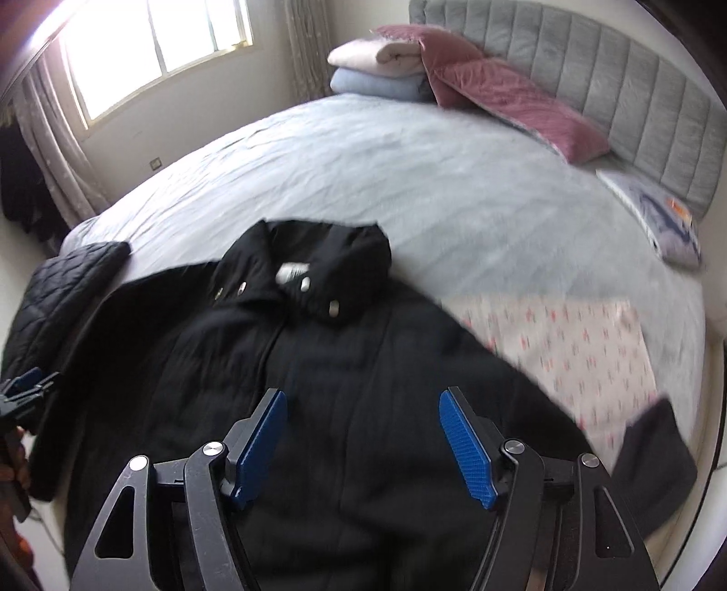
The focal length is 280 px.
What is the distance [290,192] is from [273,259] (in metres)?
0.251

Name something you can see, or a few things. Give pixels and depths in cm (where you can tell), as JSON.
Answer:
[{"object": "grey headboard", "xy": [614, 77]}, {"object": "large black coat", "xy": [327, 359], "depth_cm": 28.0}, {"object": "cherry-print cloth", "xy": [582, 346], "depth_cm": 29.8}, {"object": "bedsheet", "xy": [409, 177], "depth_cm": 54.0}]

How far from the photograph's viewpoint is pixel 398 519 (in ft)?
0.605

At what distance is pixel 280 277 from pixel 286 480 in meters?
0.240

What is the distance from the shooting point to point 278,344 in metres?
0.299

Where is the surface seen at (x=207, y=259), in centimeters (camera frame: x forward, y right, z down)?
(45.0, -28.9, -10.5)

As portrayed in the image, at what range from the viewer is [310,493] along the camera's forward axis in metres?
0.208

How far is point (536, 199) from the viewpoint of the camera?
48.3cm

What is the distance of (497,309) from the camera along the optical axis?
344mm

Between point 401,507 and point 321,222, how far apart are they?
0.409m

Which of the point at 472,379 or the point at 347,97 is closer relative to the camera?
the point at 472,379

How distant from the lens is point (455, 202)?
0.481 metres

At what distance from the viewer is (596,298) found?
336 mm

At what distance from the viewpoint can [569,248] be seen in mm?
398

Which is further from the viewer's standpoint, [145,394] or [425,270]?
[425,270]

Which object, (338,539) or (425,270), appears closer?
(338,539)

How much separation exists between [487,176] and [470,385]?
0.514 metres

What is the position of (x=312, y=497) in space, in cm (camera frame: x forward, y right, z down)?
(20.6, -4.5, 15.9)
